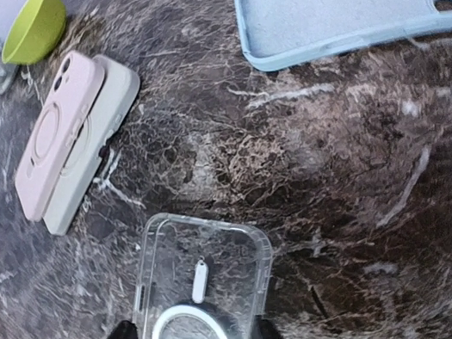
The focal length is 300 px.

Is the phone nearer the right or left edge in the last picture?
left
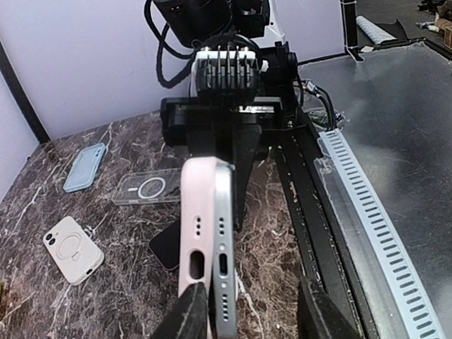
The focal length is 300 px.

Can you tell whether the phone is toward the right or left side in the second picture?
left
